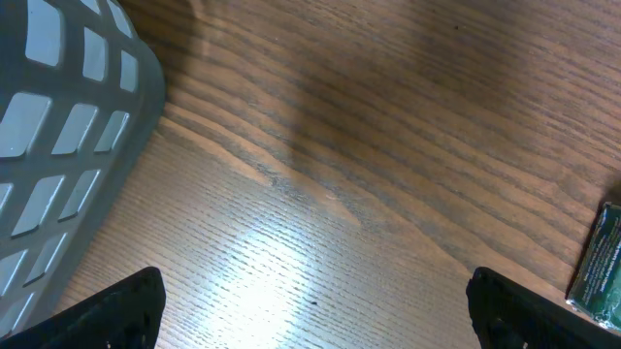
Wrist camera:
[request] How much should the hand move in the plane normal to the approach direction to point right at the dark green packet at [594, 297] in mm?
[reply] 155 mm right and 64 mm down, roughly.
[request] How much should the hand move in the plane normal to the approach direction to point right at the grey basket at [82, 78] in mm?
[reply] 88 mm left and 53 mm up, roughly.
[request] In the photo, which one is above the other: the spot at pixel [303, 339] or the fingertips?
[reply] The fingertips appear above the spot at pixel [303, 339] in the photo.
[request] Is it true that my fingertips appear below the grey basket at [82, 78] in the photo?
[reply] Yes.
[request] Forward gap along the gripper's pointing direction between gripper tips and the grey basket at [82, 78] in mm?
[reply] About 52 mm, forward only.
